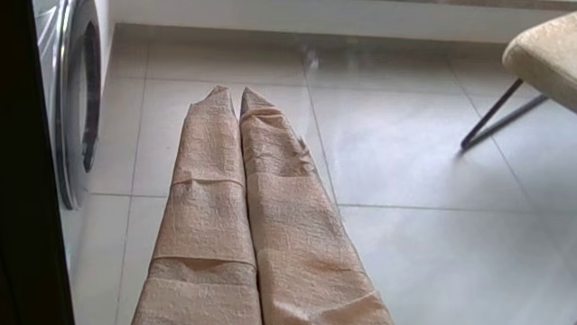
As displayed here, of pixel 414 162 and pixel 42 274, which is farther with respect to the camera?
pixel 414 162

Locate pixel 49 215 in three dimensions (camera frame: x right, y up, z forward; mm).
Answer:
(-276, -63, 644)

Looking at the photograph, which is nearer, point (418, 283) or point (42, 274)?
point (42, 274)

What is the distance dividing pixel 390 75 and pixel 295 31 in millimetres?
373

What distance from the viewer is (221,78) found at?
78.05 inches

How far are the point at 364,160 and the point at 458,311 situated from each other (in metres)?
0.520

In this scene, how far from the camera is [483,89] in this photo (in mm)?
2152

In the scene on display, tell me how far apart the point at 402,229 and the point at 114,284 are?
30.96 inches

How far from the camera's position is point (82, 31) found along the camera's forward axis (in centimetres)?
113.7

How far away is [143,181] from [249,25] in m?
0.795

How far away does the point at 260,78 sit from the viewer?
2.019 m

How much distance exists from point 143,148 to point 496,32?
1.377 metres

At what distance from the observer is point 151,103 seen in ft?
6.073

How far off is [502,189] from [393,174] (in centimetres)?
31.7

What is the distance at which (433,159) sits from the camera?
6.171 feet

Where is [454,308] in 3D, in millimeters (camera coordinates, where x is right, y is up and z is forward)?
(396, -357, 1525)

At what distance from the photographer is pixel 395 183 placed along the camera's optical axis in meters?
1.783

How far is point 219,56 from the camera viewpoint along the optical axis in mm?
2071

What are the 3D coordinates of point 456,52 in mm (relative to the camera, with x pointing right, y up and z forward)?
(601, 401, 2260)

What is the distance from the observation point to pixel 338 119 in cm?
195.0

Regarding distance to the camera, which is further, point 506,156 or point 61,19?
point 506,156
